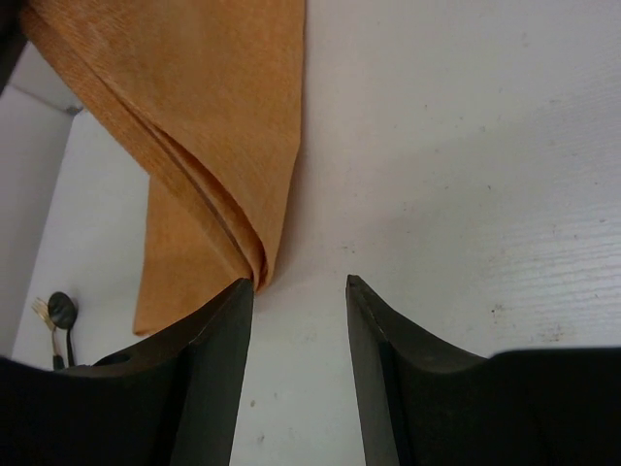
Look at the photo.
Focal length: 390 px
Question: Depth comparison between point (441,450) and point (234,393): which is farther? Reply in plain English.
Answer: My answer is point (234,393).

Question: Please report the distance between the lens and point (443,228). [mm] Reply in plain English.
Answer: It's roughly 258 mm from the lens.

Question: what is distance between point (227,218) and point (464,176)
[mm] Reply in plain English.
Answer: That's roughly 161 mm.

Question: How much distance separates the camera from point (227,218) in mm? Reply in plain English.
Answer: Close to 243 mm.

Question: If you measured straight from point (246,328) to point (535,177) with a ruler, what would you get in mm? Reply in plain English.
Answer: Roughly 201 mm.

